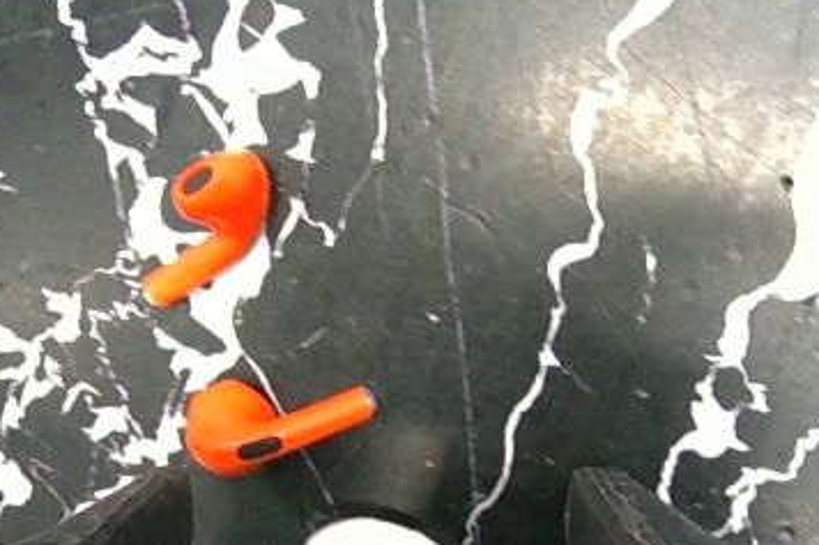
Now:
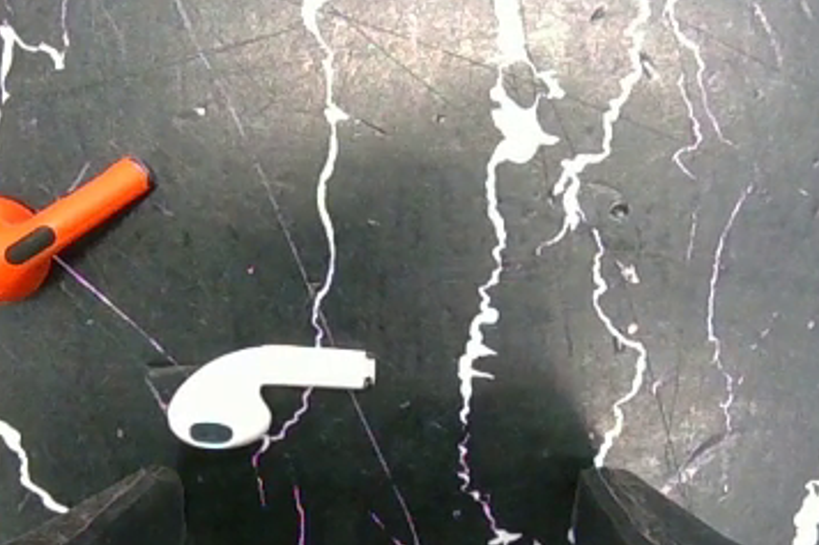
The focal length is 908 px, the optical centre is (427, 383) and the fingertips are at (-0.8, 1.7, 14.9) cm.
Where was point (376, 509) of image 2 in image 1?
out of view
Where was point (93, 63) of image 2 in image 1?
[357, 250]
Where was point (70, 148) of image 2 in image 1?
[314, 311]
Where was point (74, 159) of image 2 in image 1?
[314, 321]
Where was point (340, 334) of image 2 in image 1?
out of view
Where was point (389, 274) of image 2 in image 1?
[548, 512]
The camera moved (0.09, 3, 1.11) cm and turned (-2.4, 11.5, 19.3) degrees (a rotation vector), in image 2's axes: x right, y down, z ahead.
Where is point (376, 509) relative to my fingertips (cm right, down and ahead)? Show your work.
In image 1: out of view, so can't triangulate
Depth by eye ≈ 15.6 cm
Right of the camera = (x − centre x) × depth ÷ focal length = (376 − 427) × 15.6 ÷ 908 = -0.9 cm
Down from the camera = (y − centre y) × depth ÷ focal length = (509 − 383) × 15.6 ÷ 908 = 2.2 cm
Offset = (right, down, depth) − fingertips = (-0.9, 2.2, 15.6) − (-0.8, 1.7, 14.9) = (-0.1, 0.5, 0.7) cm
Would closing now pinch that exact spot? yes
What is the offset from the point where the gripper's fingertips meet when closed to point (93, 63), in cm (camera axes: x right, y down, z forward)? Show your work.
In image 1: (357, 250)
Lens distortion: small
Without the rotation = (357, 250) rotated by (2.4, -11.5, -19.3) degrees = (121, 269)
Shift in y = 269 − 63 = 206 px
Pixels from centre = 269 − 383 = -114 px
Depth = (focal length × move down − pixels from centre × move ahead) ÷ shift = (908 × 3 − (-114) × 1.11) ÷ 206 = (2724 − (-126.54)) ÷ 206 = 2850.54 ÷ 206 = 13.8 cm
Right of the camera = (x − centre x) × depth ÷ focal length = (93 − 427) × 13.8 ÷ 908 = -5.1 cm
Down from the camera = (y − centre y) × depth ÷ focal length = (63 − 383) × 13.8 ÷ 908 = -4.9 cm
Offset = (right, down, depth) − fingertips = (-5.1, -4.9, 13.8) − (-0.8, 1.7, 14.9) = (-4.3, -6.6, -1.1) cm
Would closing now pinch that exact spot? no
